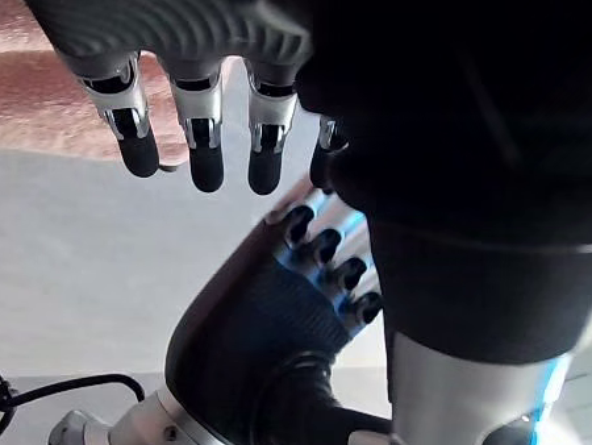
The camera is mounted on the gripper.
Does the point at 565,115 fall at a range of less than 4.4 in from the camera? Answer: yes
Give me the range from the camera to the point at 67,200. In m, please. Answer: That's 0.345 m.
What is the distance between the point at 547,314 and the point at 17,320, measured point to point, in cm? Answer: That's roughly 60.1 cm.
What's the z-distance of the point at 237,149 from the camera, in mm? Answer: The camera is 343 mm from the point at 237,149.
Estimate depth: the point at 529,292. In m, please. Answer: I'd estimate 0.065 m.
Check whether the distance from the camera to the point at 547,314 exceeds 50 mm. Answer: yes
